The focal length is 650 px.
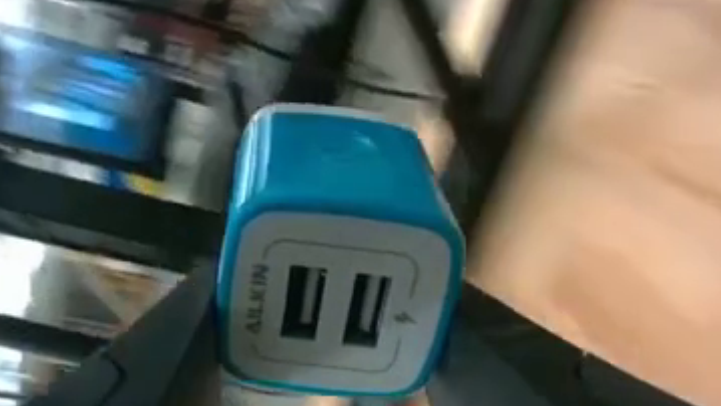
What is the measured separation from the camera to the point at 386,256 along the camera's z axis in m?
0.088

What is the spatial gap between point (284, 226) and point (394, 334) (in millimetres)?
23

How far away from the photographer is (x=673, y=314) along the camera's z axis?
1.052 feet

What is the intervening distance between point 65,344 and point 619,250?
2.476ft

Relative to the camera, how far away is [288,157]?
9.4 centimetres

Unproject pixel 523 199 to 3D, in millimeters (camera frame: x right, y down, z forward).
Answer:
(103, -2, 442)

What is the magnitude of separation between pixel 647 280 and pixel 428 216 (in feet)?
0.927

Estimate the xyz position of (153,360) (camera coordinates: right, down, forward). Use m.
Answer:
(-0.023, 0.017, 0.069)

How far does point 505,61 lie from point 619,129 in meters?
0.106

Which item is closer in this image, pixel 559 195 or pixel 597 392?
pixel 597 392

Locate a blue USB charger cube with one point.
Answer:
[338,280]

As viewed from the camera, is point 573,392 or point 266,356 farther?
point 266,356

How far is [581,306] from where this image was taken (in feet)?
1.227

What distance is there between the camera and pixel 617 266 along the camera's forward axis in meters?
0.356

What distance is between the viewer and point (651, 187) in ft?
1.141

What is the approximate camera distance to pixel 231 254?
86 mm

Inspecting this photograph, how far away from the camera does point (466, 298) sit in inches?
3.74

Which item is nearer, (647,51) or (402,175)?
(402,175)
